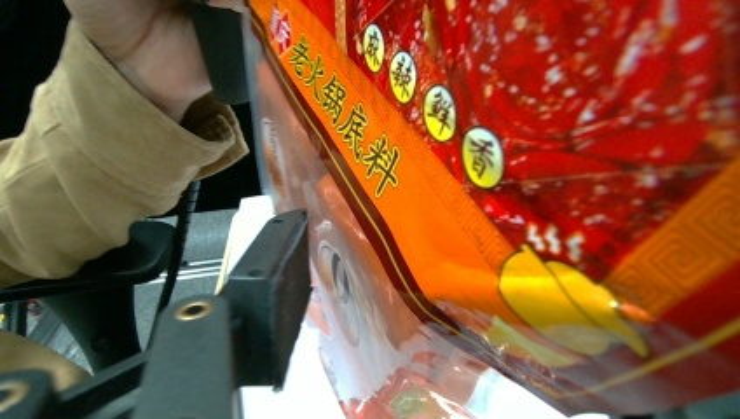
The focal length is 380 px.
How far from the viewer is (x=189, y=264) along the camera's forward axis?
4.603ft

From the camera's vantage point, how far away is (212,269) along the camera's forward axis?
1.377m

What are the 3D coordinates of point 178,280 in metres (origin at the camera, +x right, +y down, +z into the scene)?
(-0.676, 0.252, 1.341)

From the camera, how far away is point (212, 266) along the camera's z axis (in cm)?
139.3

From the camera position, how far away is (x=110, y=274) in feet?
1.208

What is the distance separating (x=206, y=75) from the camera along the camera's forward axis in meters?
0.205

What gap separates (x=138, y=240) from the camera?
39.8cm

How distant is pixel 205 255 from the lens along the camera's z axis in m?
1.428

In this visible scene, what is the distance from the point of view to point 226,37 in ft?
0.622

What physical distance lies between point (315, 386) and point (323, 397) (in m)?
0.011

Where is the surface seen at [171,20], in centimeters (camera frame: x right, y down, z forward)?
(-9.8, -9.4, 18.7)

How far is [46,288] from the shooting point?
1.150 feet

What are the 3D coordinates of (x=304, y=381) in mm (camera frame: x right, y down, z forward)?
(-49, 129, 284)
